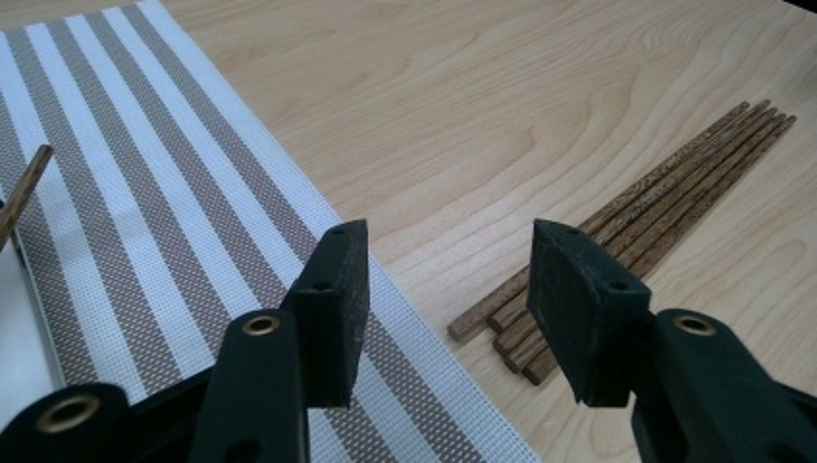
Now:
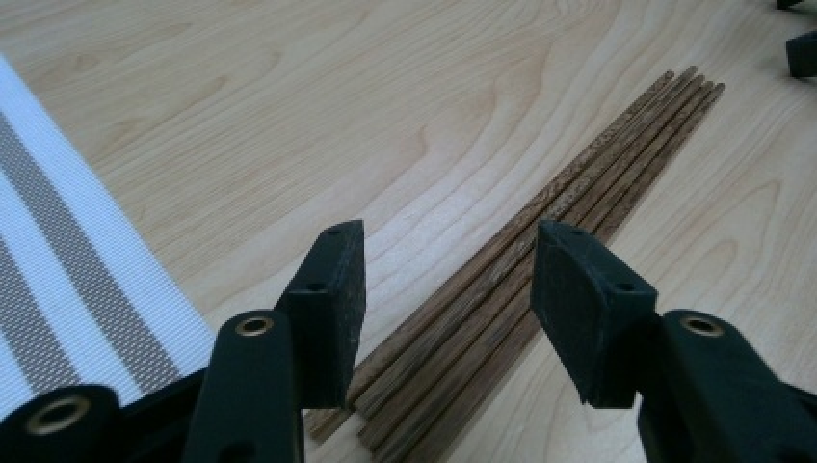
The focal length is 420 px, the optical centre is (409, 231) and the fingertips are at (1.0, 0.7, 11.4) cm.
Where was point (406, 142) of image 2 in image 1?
[519, 136]
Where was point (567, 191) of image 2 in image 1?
[656, 186]
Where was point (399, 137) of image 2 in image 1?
[513, 132]
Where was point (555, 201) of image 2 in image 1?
[647, 193]
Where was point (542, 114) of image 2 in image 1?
[631, 127]
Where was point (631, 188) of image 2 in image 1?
[711, 189]
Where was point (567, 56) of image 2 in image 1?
[652, 83]
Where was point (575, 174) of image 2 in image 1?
[662, 174]
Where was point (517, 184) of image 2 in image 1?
[612, 177]
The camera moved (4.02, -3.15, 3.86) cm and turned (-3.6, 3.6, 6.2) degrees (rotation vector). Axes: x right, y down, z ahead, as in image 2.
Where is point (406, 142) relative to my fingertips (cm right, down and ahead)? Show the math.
Match in image 1: (519, 136)
Lens distortion: small
Corrected for the turn = (519, 136) rotated by (3.6, -3.6, -6.2) degrees = (481, 99)
Shift in x = 481 - 406 = 75 px
Pixels from centre = 481 - 409 = 72 px
Depth = (focal length * move right - pixels from centre * move ahead) / shift = (420 * 4.02 - 72 * 3.86) / 75 = (1688.4 - 277.92) / 75 = 1410.48 / 75 = 18.8 cm
Right of the camera = (x - centre x) * depth / focal length = (406 - 409) * 18.8 / 420 = -0.1 cm
Down from the camera = (y - centre y) * depth / focal length = (142 - 231) * 18.8 / 420 = -4.0 cm
Offset = (right, down, depth) - fingertips = (-0.1, -4.0, 18.8) - (1.0, 0.7, 11.4) = (-1.1, -4.7, 7.4) cm
If I closed now, would that point be between the fingertips? no
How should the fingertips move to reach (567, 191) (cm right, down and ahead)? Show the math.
Match in image 1: (656, 186)
Lens distortion: small
Corrected for the turn = (656, 186) rotated by (3.6, -3.6, -6.2) degrees = (617, 137)
Shift in y = 137 - 191 = -54 px
Pixels from centre = 137 - 231 = -94 px
Depth = (focal length * move down - pixels from centre * move ahead) / shift = (420 * (-3.15) - (-94) * 3.86) / (-54) = (-1323 - (-362.84)) / (-54) = -960.16 / (-54) = 17.8 cm
Right of the camera = (x - centre x) * depth / focal length = (567 - 409) * 17.8 / 420 = 6.7 cm
Down from the camera = (y - centre y) * depth / focal length = (191 - 231) * 17.8 / 420 = -1.7 cm
Offset = (right, down, depth) - fingertips = (6.7, -1.7, 17.8) - (1.0, 0.7, 11.4) = (5.7, -2.4, 6.4) cm
If I closed now, would that point be between the fingertips? no
